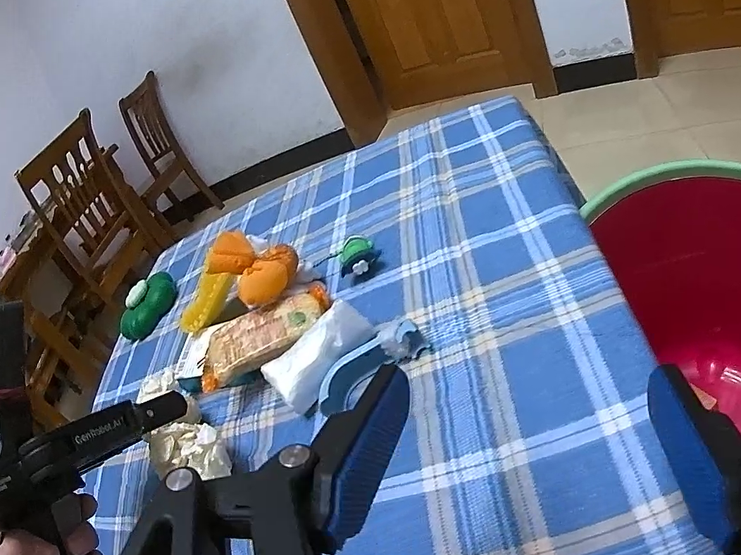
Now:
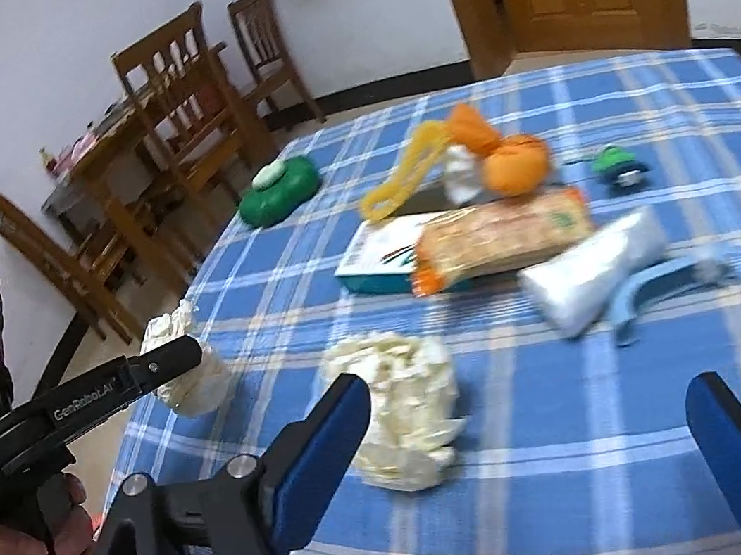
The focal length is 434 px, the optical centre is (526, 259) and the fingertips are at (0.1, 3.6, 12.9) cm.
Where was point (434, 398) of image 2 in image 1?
[208, 469]
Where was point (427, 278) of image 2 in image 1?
[210, 380]
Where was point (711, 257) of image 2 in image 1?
[393, 337]
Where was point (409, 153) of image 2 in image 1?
[204, 275]
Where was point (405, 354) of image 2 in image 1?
[192, 438]
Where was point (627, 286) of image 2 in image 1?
[331, 370]
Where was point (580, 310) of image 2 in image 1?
[300, 394]
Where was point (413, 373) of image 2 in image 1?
[191, 451]
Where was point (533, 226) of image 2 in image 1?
[276, 327]
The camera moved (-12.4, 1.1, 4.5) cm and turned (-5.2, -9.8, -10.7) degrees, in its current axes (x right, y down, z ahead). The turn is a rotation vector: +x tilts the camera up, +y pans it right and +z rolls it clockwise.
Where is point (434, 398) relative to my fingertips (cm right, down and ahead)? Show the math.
In image 1: (208, 469)
Lens distortion: too large to triangulate
Estimated depth ≈ 16.4 cm
Right of the camera ≈ -3.7 cm
Down from the camera ≈ 5.6 cm
From the fingertips = (right, down, depth) − fingertips = (-3.7, 5.6, 16.4) − (0.1, 3.6, 12.9) = (-3.8, 2.0, 3.5) cm
Is that point where the fingertips would close? no
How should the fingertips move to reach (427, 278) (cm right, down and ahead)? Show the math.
In image 1: (210, 380)
Lens distortion: too large to triangulate
Estimated depth ≈ 20.8 cm
Right of the camera = (x − centre x) × depth ÷ focal length = (427 − 526) × 20.8 ÷ 434 = -4.7 cm
Down from the camera = (y − centre y) × depth ÷ focal length = (278 − 259) × 20.8 ÷ 434 = 0.9 cm
From the fingertips = (right, down, depth) − fingertips = (-4.7, 0.9, 20.8) − (0.1, 3.6, 12.9) = (-4.8, -2.7, 7.9) cm
Is that point where the fingertips would close? no
